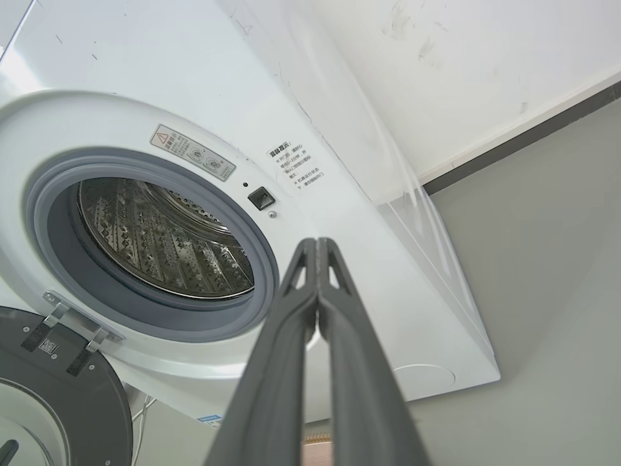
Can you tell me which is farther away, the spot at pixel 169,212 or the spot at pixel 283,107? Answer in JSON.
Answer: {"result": "spot at pixel 169,212"}
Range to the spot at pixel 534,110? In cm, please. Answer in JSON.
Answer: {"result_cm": 78.7}
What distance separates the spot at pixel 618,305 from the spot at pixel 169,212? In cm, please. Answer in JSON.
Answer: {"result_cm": 92.7}
